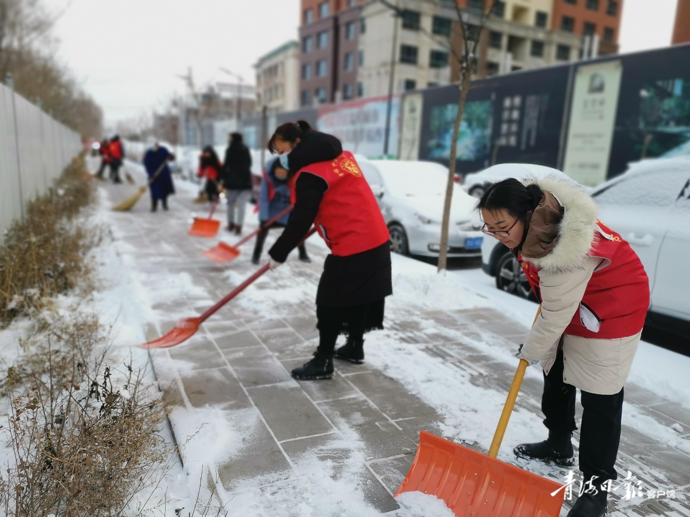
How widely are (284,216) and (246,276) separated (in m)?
1.30

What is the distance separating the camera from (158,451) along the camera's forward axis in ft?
8.22

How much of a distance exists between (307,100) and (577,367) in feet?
169

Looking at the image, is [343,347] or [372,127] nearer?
[343,347]

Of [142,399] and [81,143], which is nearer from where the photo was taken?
[142,399]

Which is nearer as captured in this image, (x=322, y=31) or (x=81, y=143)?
(x=81, y=143)

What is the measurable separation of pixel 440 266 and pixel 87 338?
3846 millimetres

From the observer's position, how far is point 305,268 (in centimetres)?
680

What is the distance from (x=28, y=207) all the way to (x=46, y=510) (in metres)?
5.86

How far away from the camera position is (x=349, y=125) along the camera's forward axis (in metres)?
27.4

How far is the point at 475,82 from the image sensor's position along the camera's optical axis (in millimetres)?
19828

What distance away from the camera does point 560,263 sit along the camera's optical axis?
185 cm

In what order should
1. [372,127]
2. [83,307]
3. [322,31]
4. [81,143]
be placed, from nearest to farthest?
[83,307] < [372,127] < [81,143] < [322,31]

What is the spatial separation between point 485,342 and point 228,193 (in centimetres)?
601

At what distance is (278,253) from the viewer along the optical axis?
342 cm

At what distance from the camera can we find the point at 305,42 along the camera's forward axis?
1973 inches

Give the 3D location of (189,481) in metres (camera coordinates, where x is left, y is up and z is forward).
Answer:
(0.70, -1.01, 2.35)

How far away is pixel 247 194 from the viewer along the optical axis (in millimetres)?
9117

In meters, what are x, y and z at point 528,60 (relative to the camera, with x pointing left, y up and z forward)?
(-14.94, 16.14, 42.56)

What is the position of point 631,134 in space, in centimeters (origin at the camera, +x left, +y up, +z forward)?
(-808, 349, 1468)

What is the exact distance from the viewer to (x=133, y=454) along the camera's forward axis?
2.18 meters

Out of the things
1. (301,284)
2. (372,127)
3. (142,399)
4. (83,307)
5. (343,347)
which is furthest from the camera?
(372,127)

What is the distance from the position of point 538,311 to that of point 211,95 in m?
42.8
